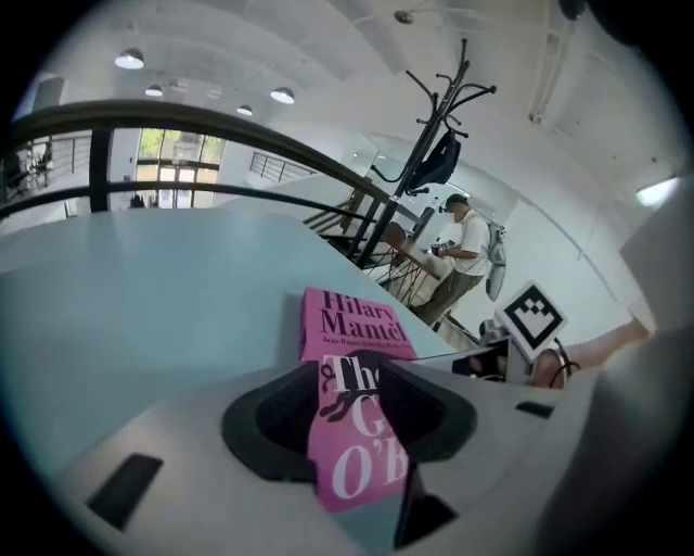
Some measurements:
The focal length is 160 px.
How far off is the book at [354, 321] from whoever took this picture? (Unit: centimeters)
Its depth is about 22.2 centimeters.
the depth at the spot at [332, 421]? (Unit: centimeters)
Roughly 10.8 centimeters.
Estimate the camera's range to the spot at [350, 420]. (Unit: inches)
Around 4.4 inches.
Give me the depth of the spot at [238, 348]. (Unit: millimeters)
About 148 millimeters from the camera.
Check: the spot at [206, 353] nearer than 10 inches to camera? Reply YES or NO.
YES.
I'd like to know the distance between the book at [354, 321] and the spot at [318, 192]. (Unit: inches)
That's roughly 104.1 inches.
